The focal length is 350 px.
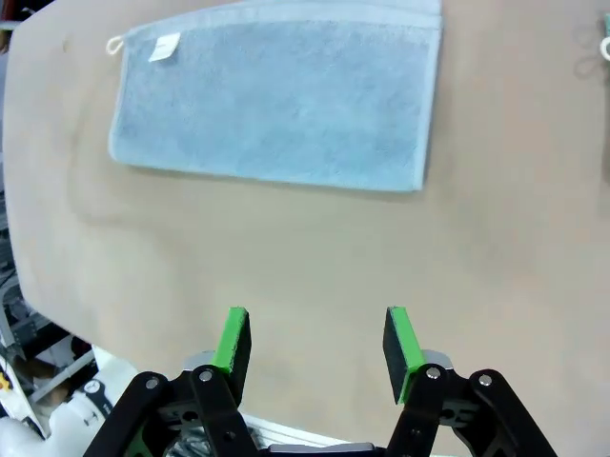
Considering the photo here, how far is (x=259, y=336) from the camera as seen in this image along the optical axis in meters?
0.379

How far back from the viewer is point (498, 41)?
0.228 metres

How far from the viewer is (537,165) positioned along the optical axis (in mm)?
245

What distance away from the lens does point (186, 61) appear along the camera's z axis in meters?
0.320

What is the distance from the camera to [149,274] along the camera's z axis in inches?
16.22

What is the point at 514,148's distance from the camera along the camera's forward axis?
0.815 feet

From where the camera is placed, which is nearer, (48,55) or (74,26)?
(74,26)

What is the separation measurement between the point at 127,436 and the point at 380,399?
33.4 cm

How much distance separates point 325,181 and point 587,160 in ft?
0.802

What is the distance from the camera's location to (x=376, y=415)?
0.360 meters

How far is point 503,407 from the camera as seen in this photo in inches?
3.10

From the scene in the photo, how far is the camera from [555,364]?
278 millimetres

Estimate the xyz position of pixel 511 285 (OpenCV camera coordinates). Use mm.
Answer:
(189, 45, 277)

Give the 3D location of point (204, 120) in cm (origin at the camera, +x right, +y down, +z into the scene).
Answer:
(-10.5, -11.9, 33.1)

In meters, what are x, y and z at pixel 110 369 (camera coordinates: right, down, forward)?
(-0.444, 0.303, 0.653)

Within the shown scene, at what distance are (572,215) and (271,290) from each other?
30.6 centimetres

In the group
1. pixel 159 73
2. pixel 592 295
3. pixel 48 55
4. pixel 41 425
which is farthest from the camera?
pixel 41 425

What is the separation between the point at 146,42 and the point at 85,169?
7.79 inches

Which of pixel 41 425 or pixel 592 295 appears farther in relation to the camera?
pixel 41 425

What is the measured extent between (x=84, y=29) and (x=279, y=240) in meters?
0.417

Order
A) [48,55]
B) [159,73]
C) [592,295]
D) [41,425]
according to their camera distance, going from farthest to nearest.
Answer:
[41,425] → [48,55] → [159,73] → [592,295]

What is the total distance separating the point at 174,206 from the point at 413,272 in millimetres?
263

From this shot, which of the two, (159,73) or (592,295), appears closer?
(592,295)
